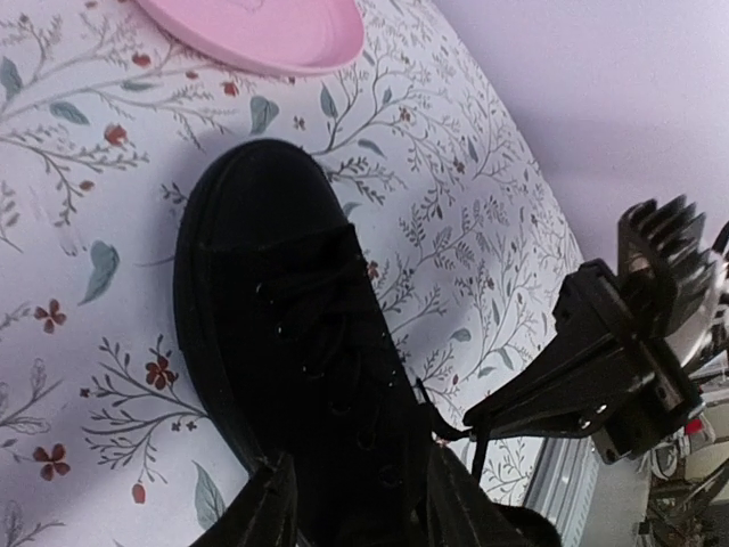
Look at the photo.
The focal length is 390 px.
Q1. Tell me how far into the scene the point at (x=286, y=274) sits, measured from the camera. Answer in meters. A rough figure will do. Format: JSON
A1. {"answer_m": 0.14}

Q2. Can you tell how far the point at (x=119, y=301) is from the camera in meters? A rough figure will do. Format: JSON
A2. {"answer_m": 0.13}

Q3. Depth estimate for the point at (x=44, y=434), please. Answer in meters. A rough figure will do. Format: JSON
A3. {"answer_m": 0.10}

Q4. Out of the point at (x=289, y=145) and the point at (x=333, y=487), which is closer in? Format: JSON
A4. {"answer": "point at (x=333, y=487)"}

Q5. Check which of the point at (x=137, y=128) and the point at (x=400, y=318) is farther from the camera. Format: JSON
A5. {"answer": "point at (x=400, y=318)"}

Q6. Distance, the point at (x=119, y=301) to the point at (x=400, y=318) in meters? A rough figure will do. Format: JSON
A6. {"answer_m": 0.16}

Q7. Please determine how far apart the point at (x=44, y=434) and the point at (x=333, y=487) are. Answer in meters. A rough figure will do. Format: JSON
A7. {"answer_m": 0.11}

